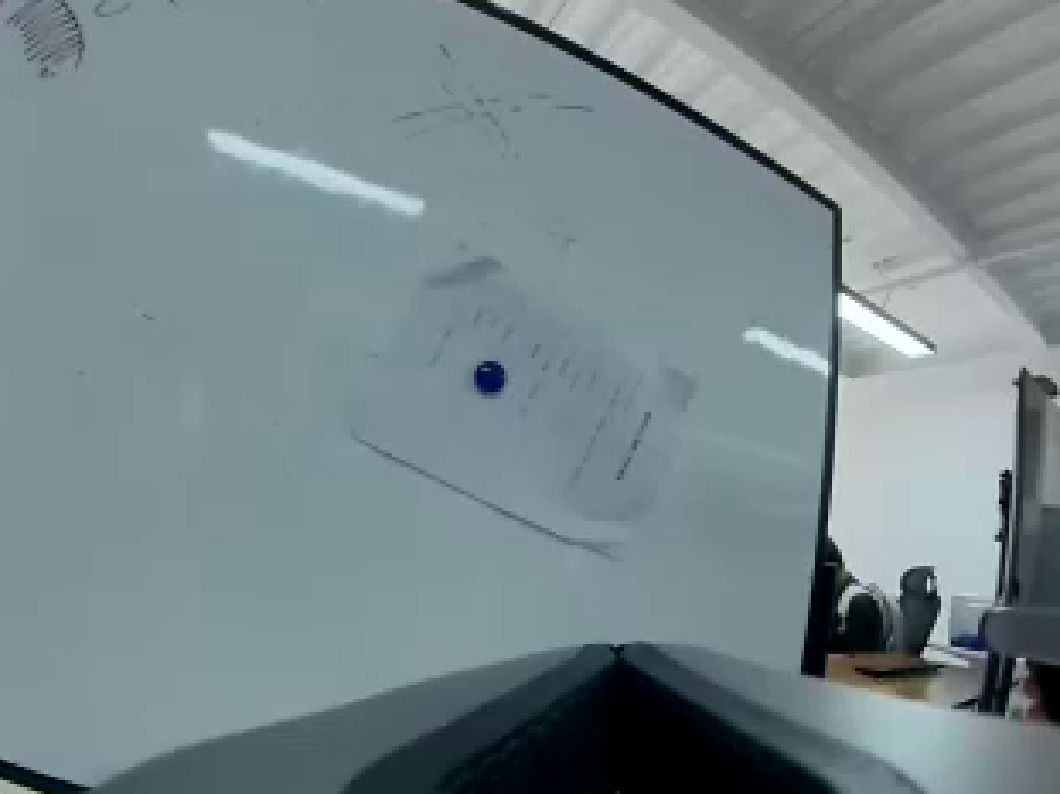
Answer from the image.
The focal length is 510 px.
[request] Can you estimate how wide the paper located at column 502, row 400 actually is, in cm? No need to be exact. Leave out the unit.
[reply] 20
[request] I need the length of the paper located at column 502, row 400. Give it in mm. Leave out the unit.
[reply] 309
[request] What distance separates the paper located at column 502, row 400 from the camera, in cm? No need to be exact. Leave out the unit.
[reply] 48
